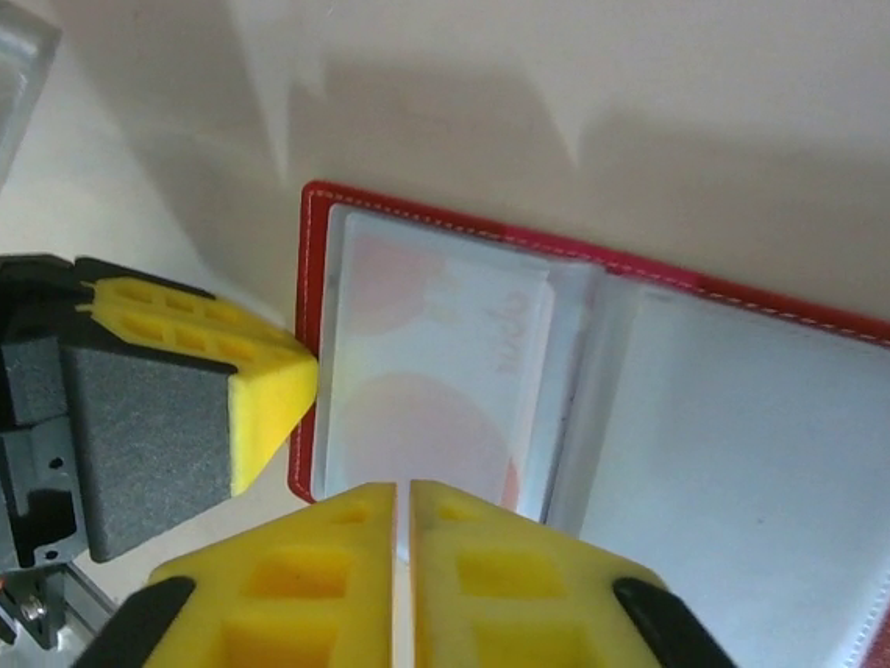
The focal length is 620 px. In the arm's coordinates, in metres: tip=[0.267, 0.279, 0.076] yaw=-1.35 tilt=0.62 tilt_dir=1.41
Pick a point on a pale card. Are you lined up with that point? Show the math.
Pale card: pixel (423, 370)
Spot straight below the gripper: (532, 398)
Gap right in the picture ≈ -0.027 m
Gap up in the picture ≈ 0.001 m
Picture right, in the arm's axes = (cos(yaw), sin(yaw)) = (cos(-1.35), sin(-1.35)) = (0.219, -0.976)
Picture up, in the arm's axes = (-sin(yaw), cos(yaw)) = (0.976, 0.219)
Move = gap right × picture right + gap up × picture up = -0.027 × (0.219, -0.976) + 0.001 × (0.976, 0.219) = (-0.005, 0.027) m
Target = tip + move = (0.267, 0.279) + (-0.005, 0.027) = (0.262, 0.306) m
Distance to move = √((-0.005)² + 0.027²) = 0.027 m
Lined up (within 0.02 m)? 0.027 ≥ 0.02, so no
